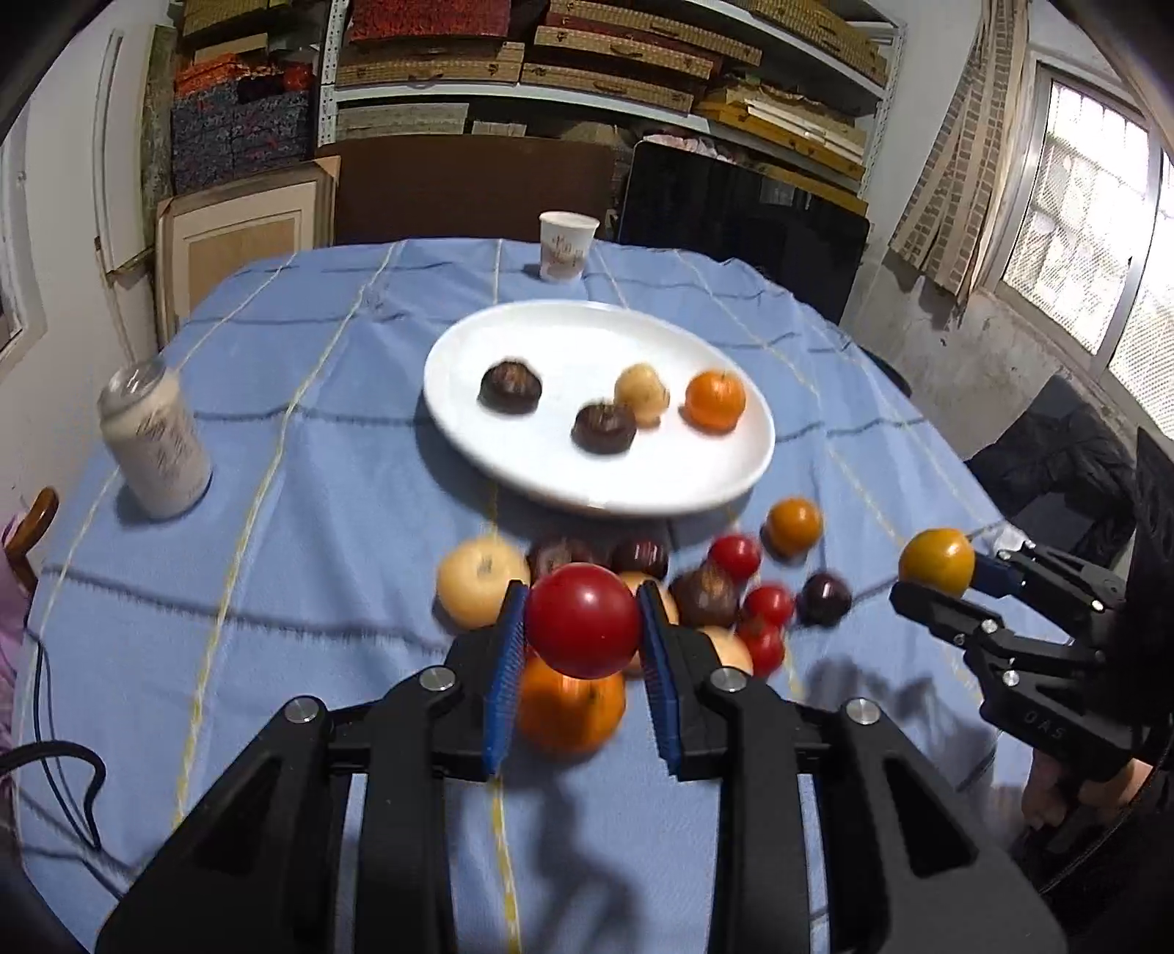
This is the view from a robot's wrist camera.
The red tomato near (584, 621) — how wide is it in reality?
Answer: 1.1 inches
